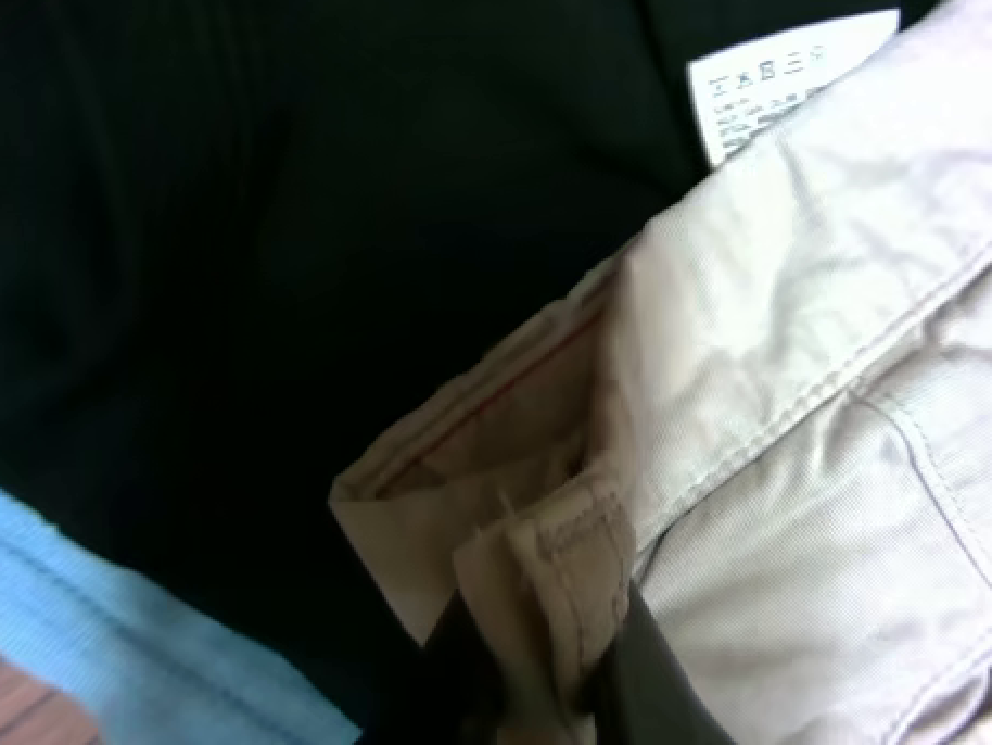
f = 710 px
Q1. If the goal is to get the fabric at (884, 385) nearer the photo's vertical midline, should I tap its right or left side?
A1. right

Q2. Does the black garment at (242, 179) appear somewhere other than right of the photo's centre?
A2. yes

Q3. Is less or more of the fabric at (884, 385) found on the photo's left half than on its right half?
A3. less

